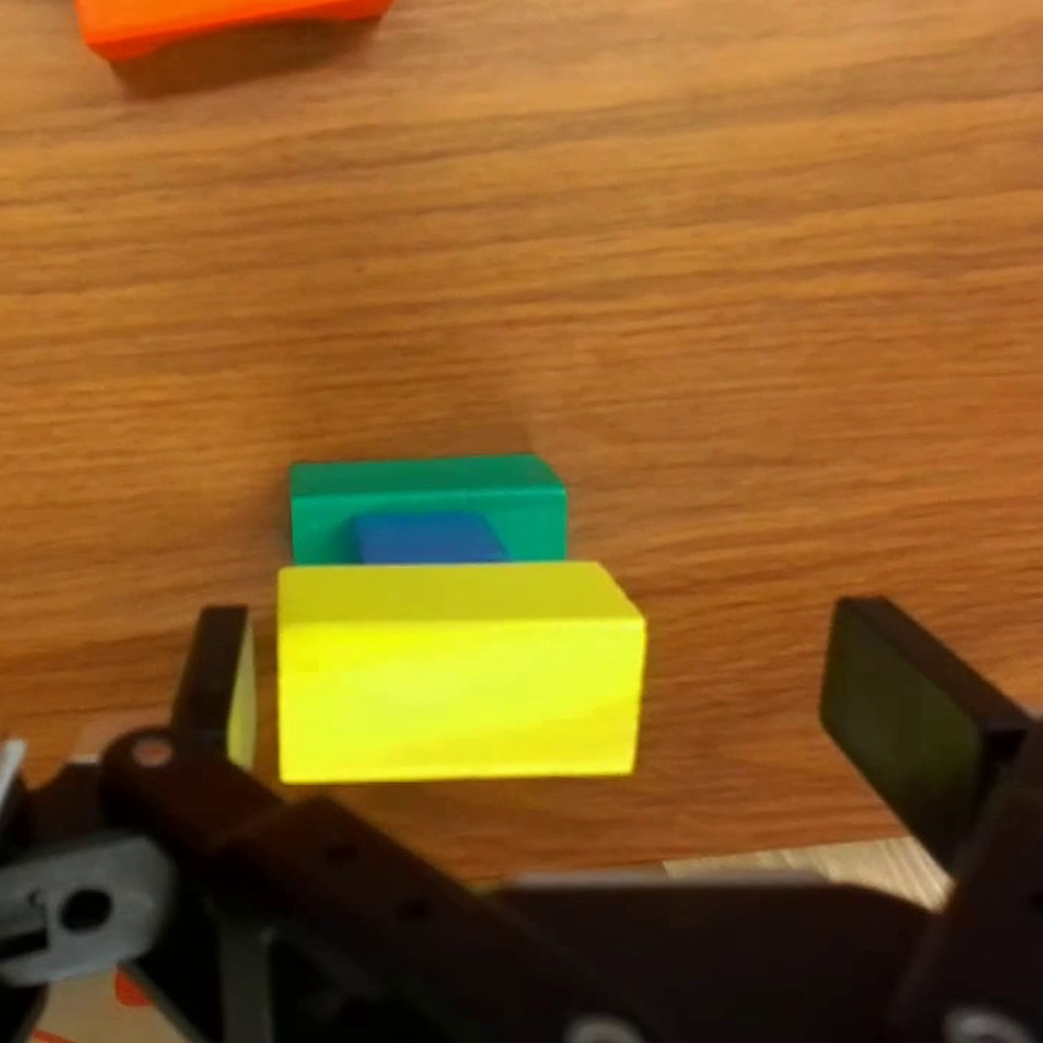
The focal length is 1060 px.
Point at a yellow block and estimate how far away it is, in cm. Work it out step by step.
Pixel: (458, 664)
Endpoints: (279, 674), (641, 667)
Size in the image = √((641 − 279)² + (674 − 667)²) = 362 px
Physical size ≈ 6.0 cm
Distance = focal length × physical size ÷ size in the image = 1060 × 6.0 ÷ 362 = 17.6 cm
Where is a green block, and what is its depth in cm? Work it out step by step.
Pixel: (503, 487)
Endpoints: (291, 511), (567, 507)
Size in the image = √((567 − 291)² + (511 − 507)²) = 276 px
Physical size ≈ 5.9 cm
Distance = focal length × physical size ÷ size in the image = 1060 × 5.9 ÷ 276 = 22.7 cm
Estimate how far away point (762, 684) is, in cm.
27.7
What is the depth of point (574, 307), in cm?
24.6
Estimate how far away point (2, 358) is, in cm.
24.2
